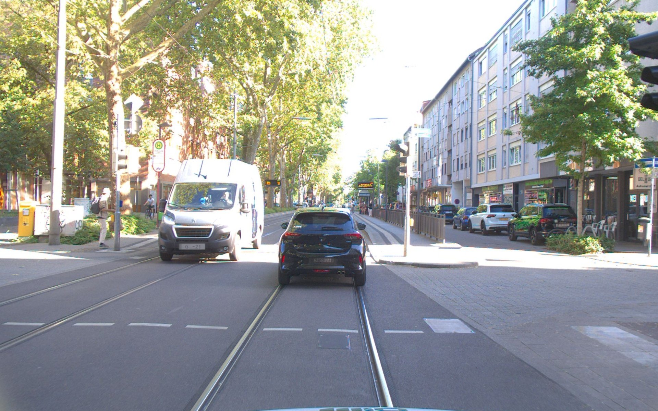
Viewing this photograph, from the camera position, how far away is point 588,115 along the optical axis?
18.3 m

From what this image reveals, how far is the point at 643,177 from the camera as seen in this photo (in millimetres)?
21872

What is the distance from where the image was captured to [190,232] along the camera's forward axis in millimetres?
14189

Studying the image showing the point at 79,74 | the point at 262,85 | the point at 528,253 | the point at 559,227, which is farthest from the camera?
the point at 262,85

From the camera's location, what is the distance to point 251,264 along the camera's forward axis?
45.1 ft

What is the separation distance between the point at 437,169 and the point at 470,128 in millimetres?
19449

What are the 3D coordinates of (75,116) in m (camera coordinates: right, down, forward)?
(-17.09, -5.39, 36.50)

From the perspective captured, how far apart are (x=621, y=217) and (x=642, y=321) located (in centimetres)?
1926

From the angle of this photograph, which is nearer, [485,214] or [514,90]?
[485,214]

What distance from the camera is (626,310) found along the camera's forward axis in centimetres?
816

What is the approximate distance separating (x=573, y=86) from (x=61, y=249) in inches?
697

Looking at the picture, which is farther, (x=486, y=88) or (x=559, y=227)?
(x=486, y=88)

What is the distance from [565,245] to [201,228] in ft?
41.7

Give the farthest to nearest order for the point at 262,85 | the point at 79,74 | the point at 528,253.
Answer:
the point at 262,85 → the point at 79,74 → the point at 528,253

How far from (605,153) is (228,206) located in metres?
12.5

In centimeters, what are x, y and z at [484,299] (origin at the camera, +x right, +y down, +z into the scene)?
(247, 153, 911)

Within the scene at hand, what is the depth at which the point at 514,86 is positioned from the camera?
40.4 m

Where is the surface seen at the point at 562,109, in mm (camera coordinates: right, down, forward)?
(7910, -3081, 19208)

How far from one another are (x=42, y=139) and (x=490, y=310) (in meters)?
34.8

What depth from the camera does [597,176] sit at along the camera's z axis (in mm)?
26934

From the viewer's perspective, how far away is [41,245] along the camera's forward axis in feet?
59.3

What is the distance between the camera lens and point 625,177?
80.9 ft

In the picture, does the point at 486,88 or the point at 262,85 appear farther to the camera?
the point at 262,85
